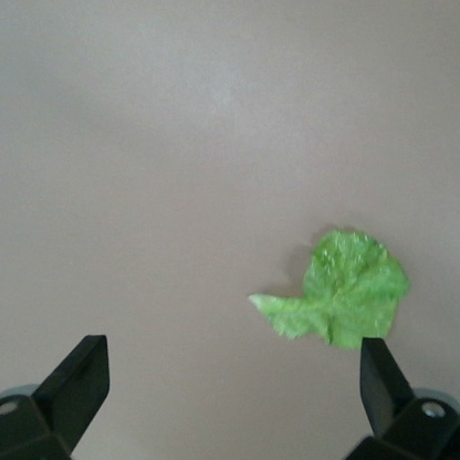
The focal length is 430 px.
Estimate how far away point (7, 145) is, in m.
0.526
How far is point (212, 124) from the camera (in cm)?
48.6
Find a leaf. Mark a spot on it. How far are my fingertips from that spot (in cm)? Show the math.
Where the fingertips would meet: pixel (234, 361), depth ≈ 16.4 cm
Leaf: pixel (354, 285), depth ≈ 46.4 cm
Ahead = object depth − fingertip depth = 46.4 − 16.4 = 30.0 cm
Right of the fingertips ≈ 11.1 cm
Down from the fingertips ≈ 3.1 cm
Total distance = √(ahead² + right² + down²) = √(30.0² + 11.1² + 3.1²) = 32.1 cm
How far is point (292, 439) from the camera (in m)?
0.492
